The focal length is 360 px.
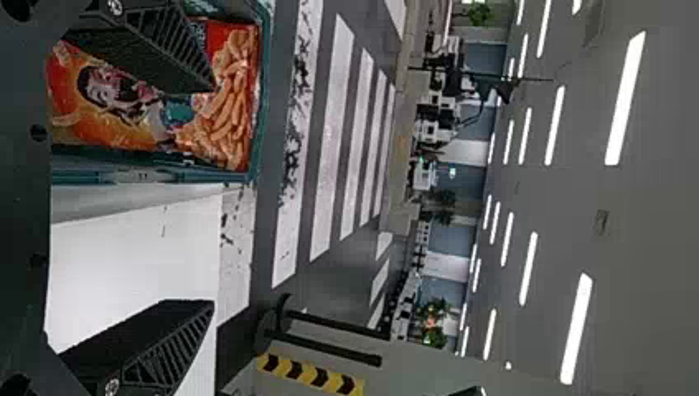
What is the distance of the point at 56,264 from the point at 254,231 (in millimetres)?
1947

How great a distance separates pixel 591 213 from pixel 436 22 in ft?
23.379

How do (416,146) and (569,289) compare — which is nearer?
(569,289)

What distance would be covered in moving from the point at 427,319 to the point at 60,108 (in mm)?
11333

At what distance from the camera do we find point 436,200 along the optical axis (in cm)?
1524.5

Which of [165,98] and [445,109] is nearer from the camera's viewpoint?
[165,98]

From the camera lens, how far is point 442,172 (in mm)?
15206

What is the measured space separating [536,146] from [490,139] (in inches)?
321.09

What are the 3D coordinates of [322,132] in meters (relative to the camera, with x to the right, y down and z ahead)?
(-0.244, -0.565, 3.191)

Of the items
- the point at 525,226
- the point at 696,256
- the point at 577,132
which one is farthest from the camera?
the point at 525,226

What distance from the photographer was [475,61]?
1411.2cm

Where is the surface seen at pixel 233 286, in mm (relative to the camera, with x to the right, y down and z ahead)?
(-702, 543, 2152)

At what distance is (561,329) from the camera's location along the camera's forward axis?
4.167m

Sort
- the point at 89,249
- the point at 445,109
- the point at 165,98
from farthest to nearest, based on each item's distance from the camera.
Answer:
the point at 445,109 > the point at 89,249 > the point at 165,98

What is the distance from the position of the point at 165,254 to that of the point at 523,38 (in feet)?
38.439

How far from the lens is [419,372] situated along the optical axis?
8.810 ft

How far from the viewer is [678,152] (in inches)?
101.30

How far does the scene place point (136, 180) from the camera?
28.8 cm

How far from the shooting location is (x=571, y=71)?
536.1 centimetres

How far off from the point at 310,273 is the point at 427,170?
637.2cm

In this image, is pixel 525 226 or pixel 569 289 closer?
pixel 569 289

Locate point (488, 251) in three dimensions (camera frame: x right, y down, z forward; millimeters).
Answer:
(4068, 1620, 10435)

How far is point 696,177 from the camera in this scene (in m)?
2.358
